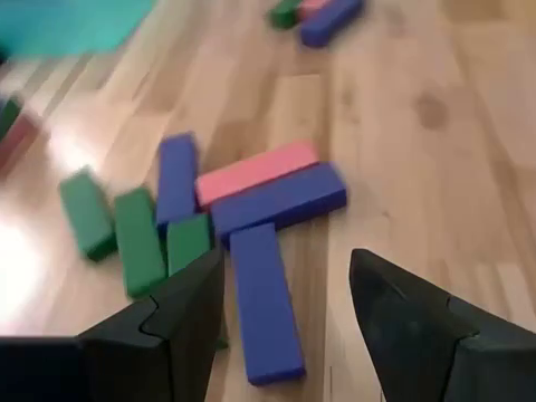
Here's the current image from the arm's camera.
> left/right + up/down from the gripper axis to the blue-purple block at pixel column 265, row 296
0.8 centimetres left and 4.5 centimetres down
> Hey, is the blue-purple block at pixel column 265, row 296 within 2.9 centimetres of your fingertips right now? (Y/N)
N
